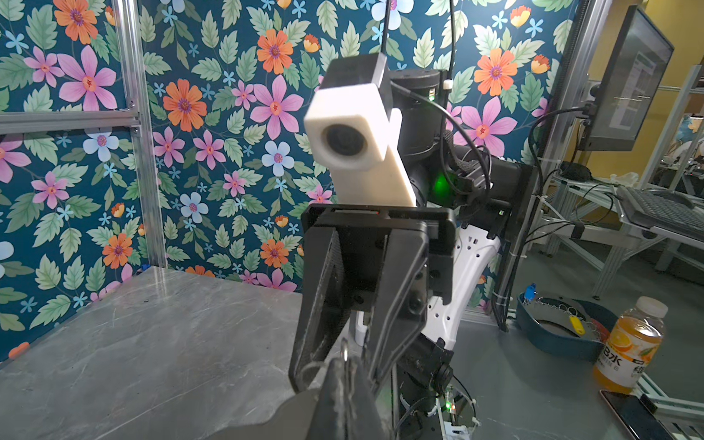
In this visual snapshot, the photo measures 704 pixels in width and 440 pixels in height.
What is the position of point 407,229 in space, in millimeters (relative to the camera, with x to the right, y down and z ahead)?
(33, 5, 168)

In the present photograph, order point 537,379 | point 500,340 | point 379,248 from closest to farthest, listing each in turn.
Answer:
1. point 379,248
2. point 537,379
3. point 500,340

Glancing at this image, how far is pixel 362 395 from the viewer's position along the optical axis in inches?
2.93

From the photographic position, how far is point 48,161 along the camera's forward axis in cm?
55.2

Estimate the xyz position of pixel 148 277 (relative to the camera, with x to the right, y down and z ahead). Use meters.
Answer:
(-0.562, 0.148, 0.767)

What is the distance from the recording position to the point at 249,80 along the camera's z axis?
2.215 feet

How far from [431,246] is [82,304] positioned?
0.865m

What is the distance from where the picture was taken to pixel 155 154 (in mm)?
771

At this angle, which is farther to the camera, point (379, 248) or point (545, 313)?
point (545, 313)

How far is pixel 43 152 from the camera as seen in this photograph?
0.542 meters

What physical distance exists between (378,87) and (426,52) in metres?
0.594

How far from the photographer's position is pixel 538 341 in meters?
0.694

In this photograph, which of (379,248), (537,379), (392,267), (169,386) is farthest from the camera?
(537,379)

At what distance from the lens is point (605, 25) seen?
55.1 cm

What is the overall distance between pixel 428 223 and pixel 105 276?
87.5 centimetres

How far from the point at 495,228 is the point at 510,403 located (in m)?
0.342

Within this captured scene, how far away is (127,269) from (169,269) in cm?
10.4

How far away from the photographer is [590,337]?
0.697 metres

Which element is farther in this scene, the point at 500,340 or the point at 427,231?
the point at 500,340

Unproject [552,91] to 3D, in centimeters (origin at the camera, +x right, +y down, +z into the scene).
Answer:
(44.2, -26.5, 61.8)

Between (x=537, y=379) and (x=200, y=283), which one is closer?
(x=537, y=379)

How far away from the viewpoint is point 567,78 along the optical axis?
1.924ft

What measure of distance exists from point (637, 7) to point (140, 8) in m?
0.980
